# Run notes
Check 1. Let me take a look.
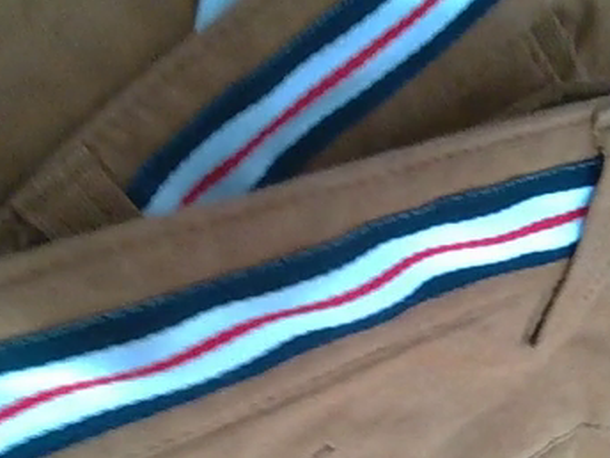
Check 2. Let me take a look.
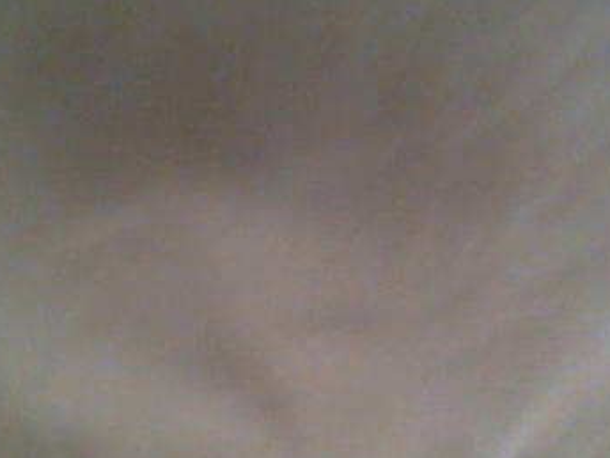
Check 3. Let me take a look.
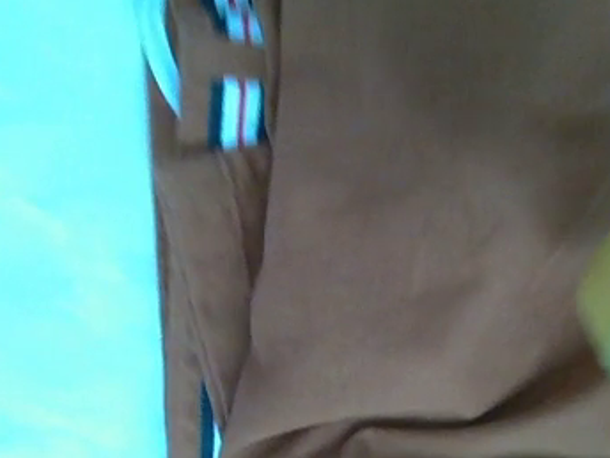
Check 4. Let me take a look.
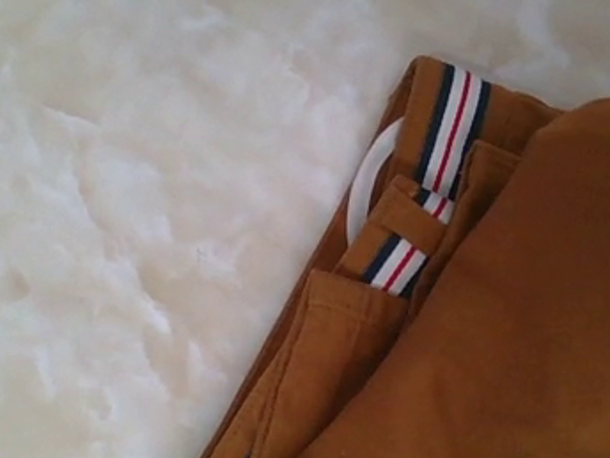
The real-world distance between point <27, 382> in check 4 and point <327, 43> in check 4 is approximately 6.9 inches.
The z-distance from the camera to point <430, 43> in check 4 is 11.4 inches.
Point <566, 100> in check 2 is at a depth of 6.8 inches.
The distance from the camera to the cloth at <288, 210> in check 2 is 6.3 inches.
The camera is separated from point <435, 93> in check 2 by 6.5 inches.
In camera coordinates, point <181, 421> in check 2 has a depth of 6.5 inches.
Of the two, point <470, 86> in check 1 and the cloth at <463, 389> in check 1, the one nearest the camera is point <470, 86> in check 1.
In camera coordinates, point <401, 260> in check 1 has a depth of 4.9 inches.
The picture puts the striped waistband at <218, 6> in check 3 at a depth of 9.4 inches.
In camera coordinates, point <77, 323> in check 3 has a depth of 9.3 inches.
